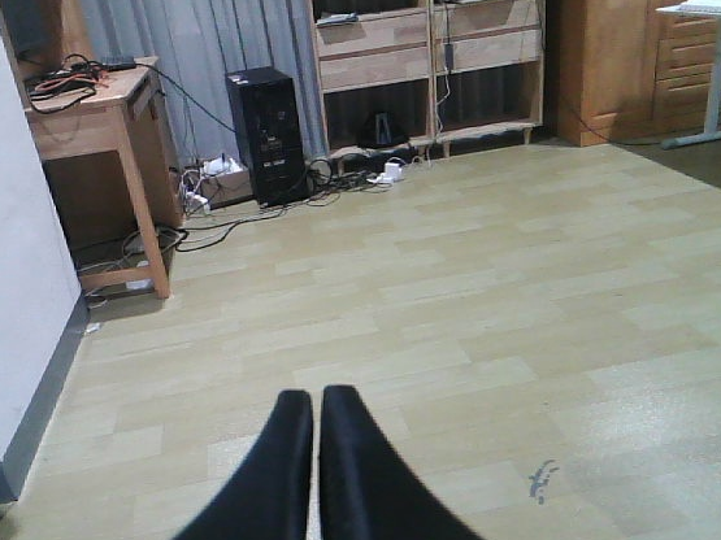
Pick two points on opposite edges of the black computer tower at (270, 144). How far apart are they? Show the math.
Actual size ~ 66.0 cm
Edges: (257, 69), (282, 204)
Size in pixels = sqrt((282 - 257)**2 + (204 - 69)**2) = 137 px
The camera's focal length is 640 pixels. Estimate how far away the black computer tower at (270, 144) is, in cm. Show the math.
Distance = focal length * actual size / size in pixels = 640 * 66.0 / 137 = 308.3 cm
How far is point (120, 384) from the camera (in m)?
1.855
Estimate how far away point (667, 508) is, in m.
1.211
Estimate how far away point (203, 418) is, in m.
1.651
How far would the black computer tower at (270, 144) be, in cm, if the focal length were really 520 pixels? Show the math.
Distance = focal length * actual size / size in pixels = 520 * 66.0 / 137 = 250.5 cm
